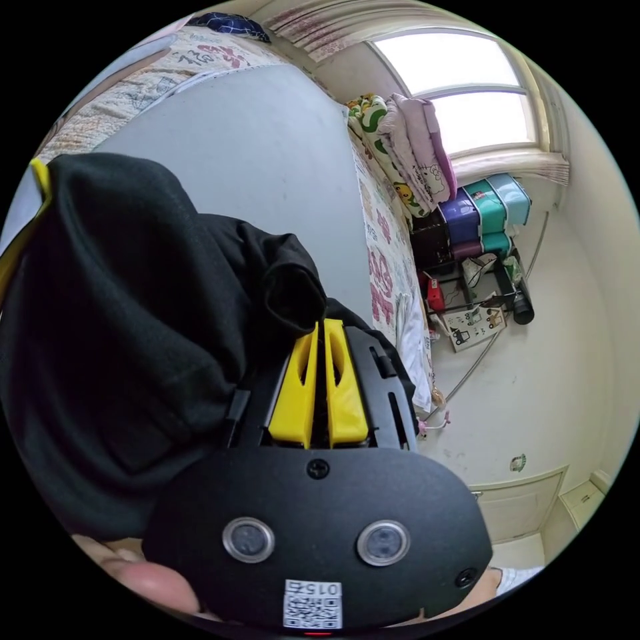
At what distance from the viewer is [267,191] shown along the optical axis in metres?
0.213

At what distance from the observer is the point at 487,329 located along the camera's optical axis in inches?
68.45

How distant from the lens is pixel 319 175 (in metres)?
0.331

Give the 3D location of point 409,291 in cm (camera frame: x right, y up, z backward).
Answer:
(44.5, 16.5, -88.6)

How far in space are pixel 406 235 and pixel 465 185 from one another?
4.195 ft

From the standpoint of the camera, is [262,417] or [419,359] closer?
[262,417]

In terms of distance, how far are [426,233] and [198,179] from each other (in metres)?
2.026

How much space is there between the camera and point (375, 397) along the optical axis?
0.229ft

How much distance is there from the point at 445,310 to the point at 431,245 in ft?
2.449

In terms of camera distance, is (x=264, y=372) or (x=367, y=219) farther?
(x=367, y=219)

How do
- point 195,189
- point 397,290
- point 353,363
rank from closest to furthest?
point 353,363, point 195,189, point 397,290

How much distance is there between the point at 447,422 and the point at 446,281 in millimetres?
1748

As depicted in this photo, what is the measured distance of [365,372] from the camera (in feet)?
0.264

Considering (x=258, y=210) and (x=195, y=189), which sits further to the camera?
(x=258, y=210)

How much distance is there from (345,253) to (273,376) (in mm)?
338

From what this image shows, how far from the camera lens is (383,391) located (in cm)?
7.2

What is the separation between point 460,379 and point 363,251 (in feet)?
7.327

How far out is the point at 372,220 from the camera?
2.049 ft

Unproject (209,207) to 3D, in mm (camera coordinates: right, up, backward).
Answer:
(-113, 117, -149)

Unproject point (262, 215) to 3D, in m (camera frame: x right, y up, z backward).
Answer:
(-0.073, 0.134, -0.204)

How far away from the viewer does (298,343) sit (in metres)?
0.098

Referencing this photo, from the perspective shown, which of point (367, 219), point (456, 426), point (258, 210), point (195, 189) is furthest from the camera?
point (456, 426)

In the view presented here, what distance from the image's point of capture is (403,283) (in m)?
0.806
